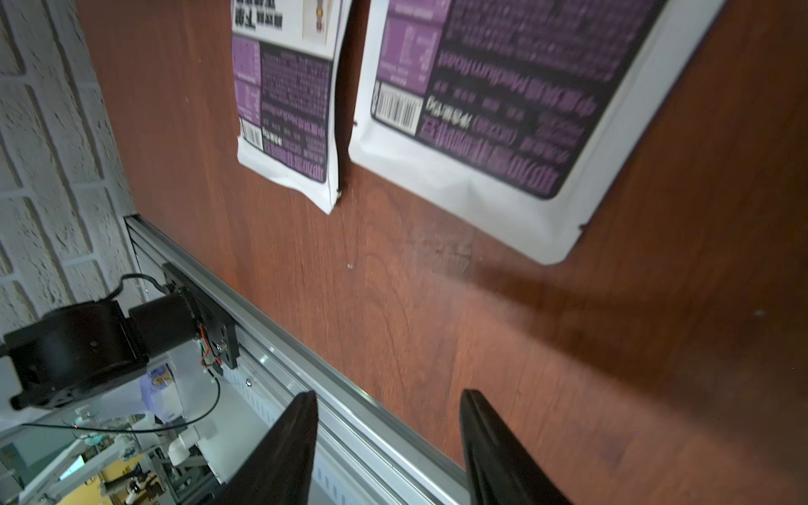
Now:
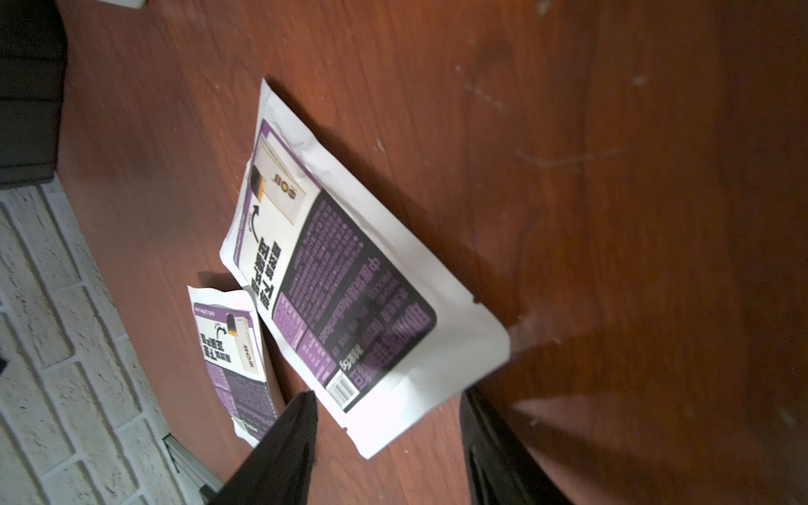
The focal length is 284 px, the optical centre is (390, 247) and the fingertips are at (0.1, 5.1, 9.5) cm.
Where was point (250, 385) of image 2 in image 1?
[302, 65]
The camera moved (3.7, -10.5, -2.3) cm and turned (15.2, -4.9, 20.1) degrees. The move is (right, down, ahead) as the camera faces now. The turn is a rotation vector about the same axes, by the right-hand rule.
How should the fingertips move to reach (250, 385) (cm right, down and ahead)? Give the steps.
Match in image 1: (302, 65)
Lens distortion: small, but non-square pixels can throw off triangulation
Estimated depth ≈ 17.4 cm
Right of the camera ≈ -8.5 cm
Down from the camera ≈ 7.9 cm
From the fingertips = (right, down, depth) - fingertips = (-8.5, 7.9, 17.4) - (0.1, 5.1, 9.5) = (-8.6, 2.8, 7.9) cm
Would closing now pinch that exact spot? no
